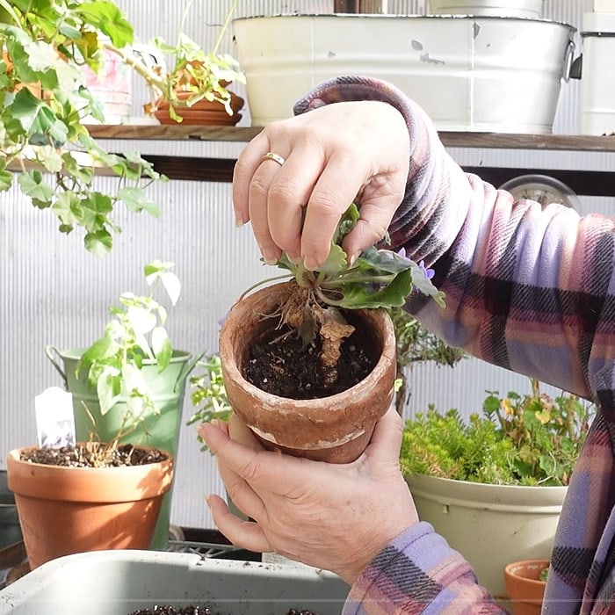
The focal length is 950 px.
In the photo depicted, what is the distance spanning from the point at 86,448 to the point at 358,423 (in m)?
0.79

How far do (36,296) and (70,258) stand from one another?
9 centimetres

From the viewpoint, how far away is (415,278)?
0.62 m

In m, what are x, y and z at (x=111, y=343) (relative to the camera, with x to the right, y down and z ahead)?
(-0.27, 0.05, 1.32)

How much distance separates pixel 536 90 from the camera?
4.05 feet

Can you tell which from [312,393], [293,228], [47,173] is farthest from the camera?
[47,173]

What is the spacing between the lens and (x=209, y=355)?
1.55m

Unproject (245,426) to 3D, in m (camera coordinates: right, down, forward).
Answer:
(-0.04, 0.08, 0.64)

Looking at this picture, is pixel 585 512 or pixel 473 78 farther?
pixel 473 78

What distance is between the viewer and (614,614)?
0.56 m

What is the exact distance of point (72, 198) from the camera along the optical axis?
108cm

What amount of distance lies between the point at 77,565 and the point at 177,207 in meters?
0.62

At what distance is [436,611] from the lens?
603 millimetres

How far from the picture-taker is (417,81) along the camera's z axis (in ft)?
3.96

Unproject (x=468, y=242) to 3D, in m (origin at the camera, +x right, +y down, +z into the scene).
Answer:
(0.13, -0.05, 0.76)

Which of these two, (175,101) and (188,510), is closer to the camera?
(175,101)

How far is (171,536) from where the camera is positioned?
1507 mm

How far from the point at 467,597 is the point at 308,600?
57 cm

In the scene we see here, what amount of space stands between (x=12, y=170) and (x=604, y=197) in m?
0.92

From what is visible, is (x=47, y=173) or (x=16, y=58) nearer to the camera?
(x=16, y=58)

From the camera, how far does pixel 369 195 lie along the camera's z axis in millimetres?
614

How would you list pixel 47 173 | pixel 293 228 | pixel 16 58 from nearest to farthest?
pixel 293 228 < pixel 16 58 < pixel 47 173

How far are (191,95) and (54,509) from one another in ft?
1.91
